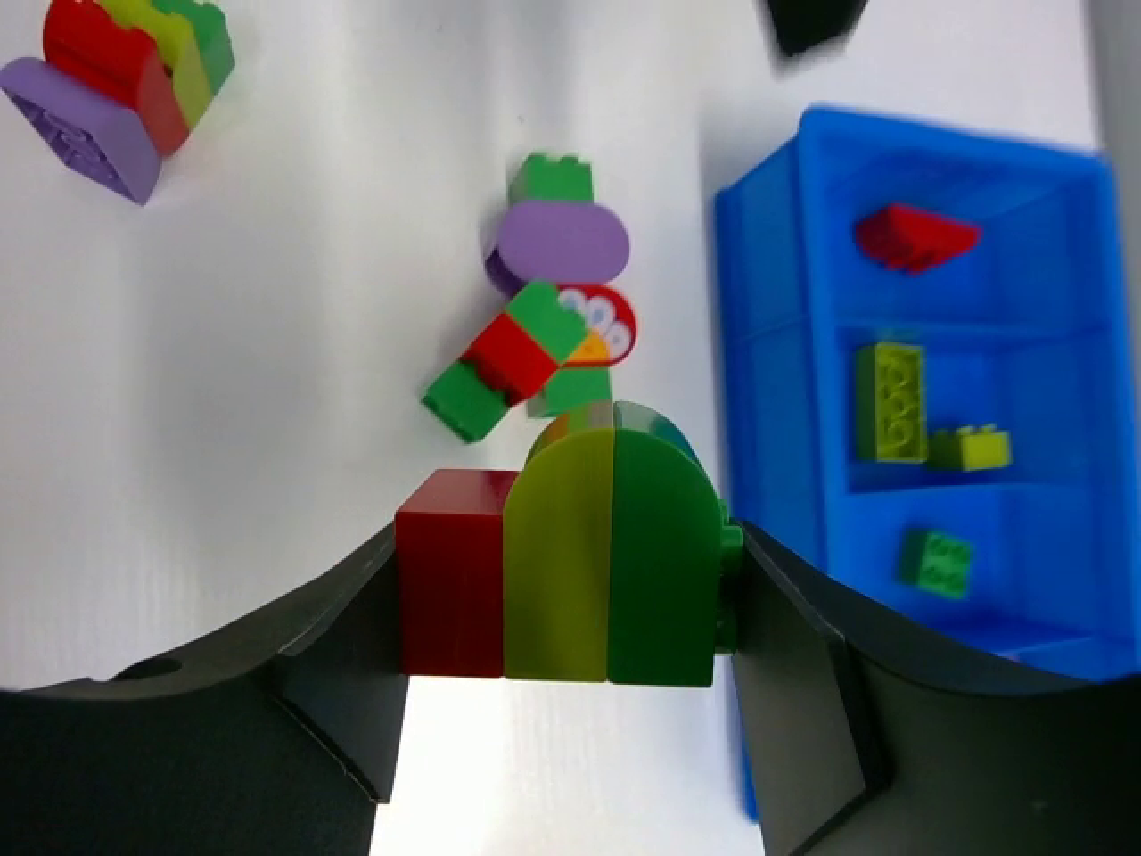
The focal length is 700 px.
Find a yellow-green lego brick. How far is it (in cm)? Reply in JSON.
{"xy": [557, 516], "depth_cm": 12.1}
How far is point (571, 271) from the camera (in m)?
0.318
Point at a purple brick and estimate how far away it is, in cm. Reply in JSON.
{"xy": [97, 134], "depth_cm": 24.0}
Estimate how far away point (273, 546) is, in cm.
29.6
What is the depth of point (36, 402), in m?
0.272
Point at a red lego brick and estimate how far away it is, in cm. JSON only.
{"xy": [450, 525], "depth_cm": 12.2}
